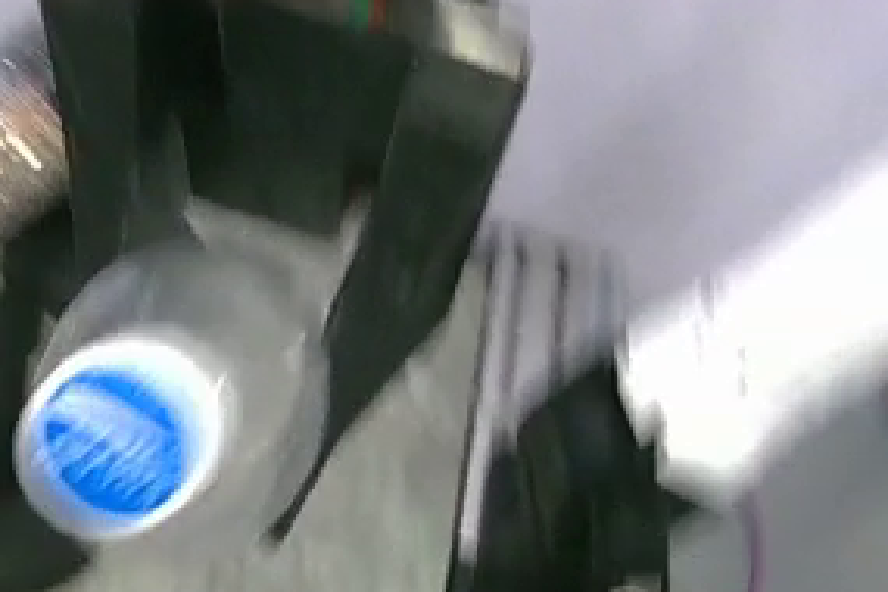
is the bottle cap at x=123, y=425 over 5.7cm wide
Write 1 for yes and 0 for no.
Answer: 0
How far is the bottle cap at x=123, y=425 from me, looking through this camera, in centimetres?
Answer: I'd estimate 18.6cm.
